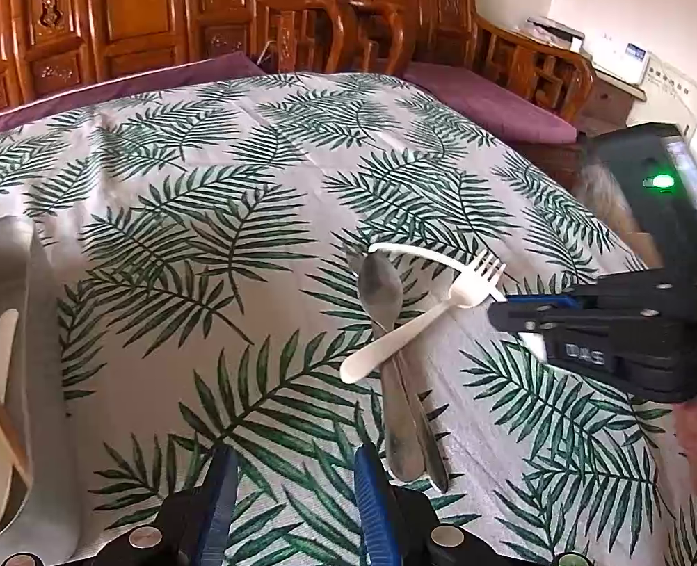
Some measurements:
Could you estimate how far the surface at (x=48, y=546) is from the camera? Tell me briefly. The distance from the camera to the surface at (x=48, y=546) is 11.0cm.
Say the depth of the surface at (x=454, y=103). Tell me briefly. From the lens, the surface at (x=454, y=103) is about 91.1cm away.
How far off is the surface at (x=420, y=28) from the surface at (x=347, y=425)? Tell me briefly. A string stretched from the surface at (x=347, y=425) to the surface at (x=420, y=28) would measure 147.4cm.
